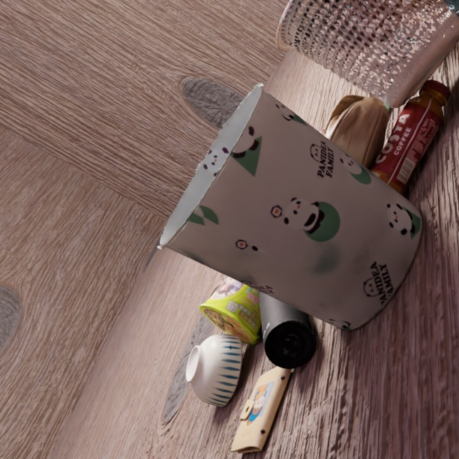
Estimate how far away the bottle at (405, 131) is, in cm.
94.2
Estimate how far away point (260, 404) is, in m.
0.916
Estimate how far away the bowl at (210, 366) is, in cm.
112.1
